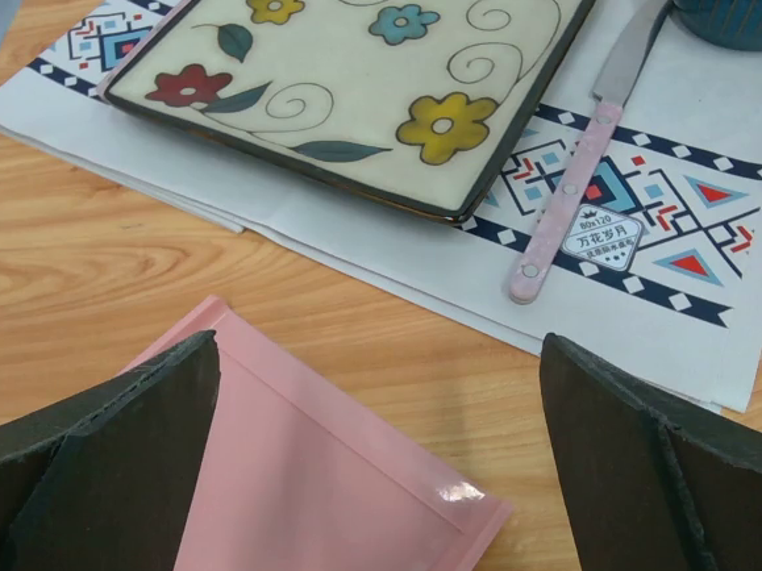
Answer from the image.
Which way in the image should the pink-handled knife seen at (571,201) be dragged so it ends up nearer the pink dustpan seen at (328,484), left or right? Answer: left
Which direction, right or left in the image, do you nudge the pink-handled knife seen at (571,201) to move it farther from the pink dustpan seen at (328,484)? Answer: right
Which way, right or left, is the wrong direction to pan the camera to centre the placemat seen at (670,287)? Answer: left
